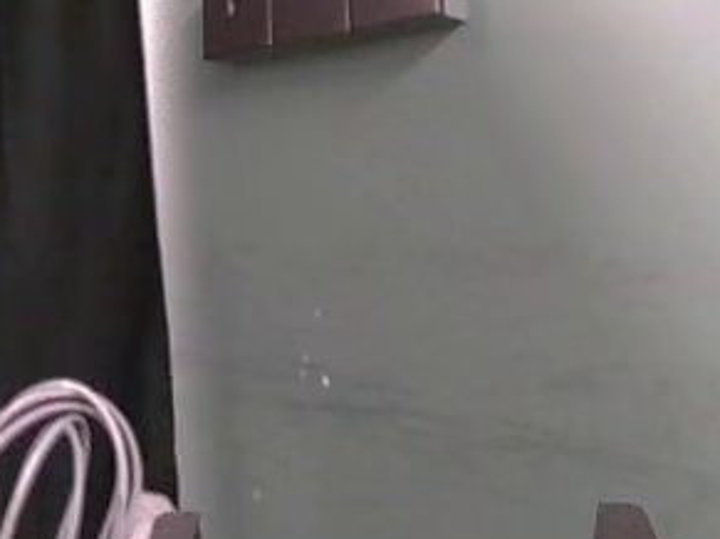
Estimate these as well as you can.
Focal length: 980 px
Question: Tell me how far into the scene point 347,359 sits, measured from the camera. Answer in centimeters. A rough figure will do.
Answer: 84

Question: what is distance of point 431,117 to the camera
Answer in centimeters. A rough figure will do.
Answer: 78

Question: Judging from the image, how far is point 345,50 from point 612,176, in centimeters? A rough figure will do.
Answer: 26

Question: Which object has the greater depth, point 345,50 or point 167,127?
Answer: point 167,127

